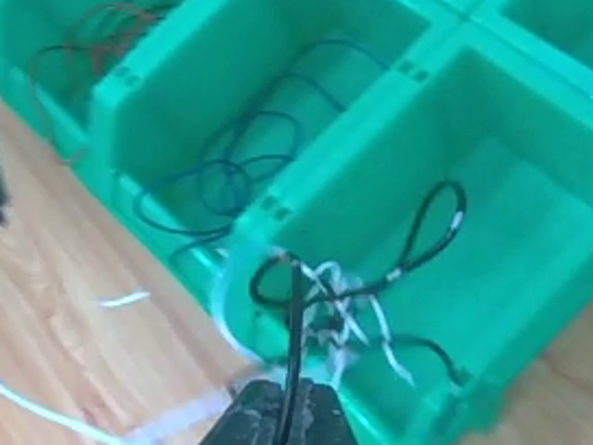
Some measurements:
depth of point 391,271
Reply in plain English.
The camera's distance to point 391,271 comes out to 46.9 centimetres.
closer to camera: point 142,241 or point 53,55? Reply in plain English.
For point 142,241 versus point 53,55, closer to the camera is point 142,241.
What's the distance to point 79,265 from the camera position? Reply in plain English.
In this image, the depth of point 79,265 is roughly 54.2 centimetres.
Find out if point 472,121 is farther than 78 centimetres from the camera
no
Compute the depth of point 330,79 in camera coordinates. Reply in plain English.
The range from the camera to point 330,79 is 53.5 centimetres.
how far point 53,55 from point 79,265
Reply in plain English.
Between point 53,55 and point 79,265, the distance is 13.4 centimetres.
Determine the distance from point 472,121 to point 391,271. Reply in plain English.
The 3D distance between point 472,121 and point 391,271 comes to 8.4 centimetres.
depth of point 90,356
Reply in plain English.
Point 90,356 is at a depth of 51.2 centimetres.
